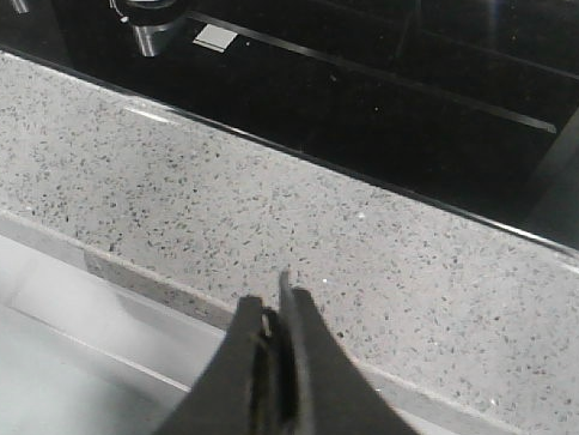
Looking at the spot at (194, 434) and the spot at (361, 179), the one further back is the spot at (361, 179).
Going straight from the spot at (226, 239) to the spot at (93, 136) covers 92mm.
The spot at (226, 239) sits 279mm from the camera.
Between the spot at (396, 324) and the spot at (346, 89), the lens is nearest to the spot at (396, 324).
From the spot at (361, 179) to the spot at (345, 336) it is 79mm.
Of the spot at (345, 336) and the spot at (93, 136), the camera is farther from the spot at (93, 136).
